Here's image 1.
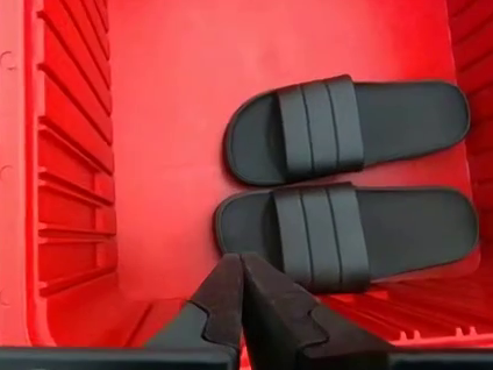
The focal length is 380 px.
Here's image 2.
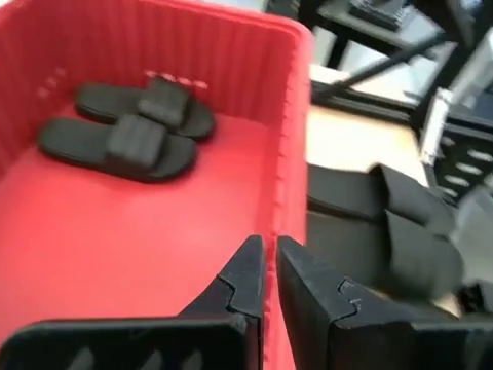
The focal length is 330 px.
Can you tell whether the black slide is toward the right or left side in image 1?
right
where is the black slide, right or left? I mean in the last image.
left
